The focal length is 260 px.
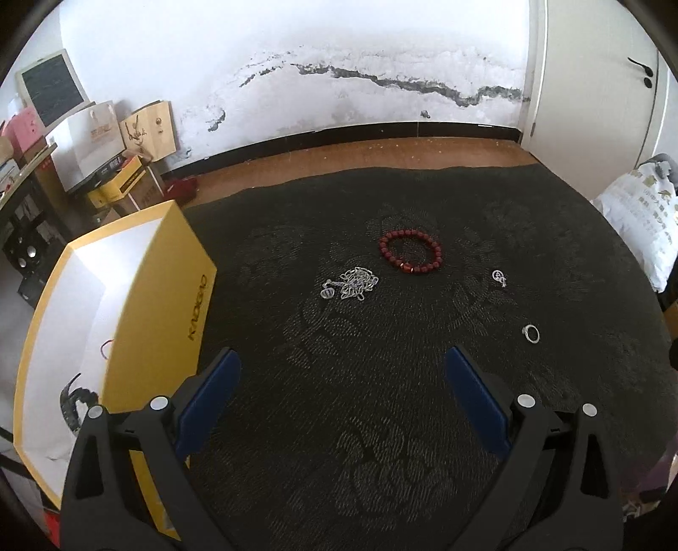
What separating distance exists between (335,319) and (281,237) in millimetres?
133

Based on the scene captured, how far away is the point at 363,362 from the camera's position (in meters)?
0.21

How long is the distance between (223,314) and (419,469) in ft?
0.77

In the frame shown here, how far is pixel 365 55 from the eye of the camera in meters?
1.01

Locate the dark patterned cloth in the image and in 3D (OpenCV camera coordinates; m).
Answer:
(339, 424), at (0.000, 0.117, 0.180)

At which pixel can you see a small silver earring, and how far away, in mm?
(499, 278), 244 mm

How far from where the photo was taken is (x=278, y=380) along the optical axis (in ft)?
0.68

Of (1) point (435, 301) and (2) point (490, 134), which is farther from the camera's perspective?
(2) point (490, 134)

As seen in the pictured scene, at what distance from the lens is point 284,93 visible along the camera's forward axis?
1.14 m

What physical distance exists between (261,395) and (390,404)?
0.11 meters

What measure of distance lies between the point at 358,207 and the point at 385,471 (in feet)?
0.97

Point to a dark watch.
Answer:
[74, 401]

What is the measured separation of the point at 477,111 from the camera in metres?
1.25

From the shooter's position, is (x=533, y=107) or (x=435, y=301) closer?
(x=435, y=301)

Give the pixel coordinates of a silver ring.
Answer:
(531, 333)

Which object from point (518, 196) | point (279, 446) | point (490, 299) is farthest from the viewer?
point (518, 196)

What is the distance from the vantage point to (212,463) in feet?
0.52

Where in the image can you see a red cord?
[107,346]

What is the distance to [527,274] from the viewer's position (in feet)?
0.79

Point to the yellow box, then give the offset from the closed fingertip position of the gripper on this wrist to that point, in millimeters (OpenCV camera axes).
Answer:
(170, 297), offset (-146, -15, 59)

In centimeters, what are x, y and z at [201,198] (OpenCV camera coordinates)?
(-76.7, -42.2, 125.0)

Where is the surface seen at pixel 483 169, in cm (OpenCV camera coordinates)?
(25.2, -18.5, 37.9)

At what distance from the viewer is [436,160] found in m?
1.23
